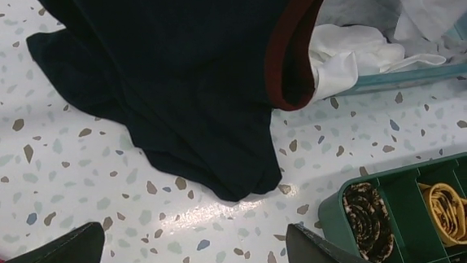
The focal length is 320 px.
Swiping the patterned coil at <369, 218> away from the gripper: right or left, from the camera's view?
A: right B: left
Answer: A
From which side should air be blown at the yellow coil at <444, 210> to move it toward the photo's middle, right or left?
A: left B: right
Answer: B
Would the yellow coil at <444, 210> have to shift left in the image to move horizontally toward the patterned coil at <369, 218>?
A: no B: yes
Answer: B
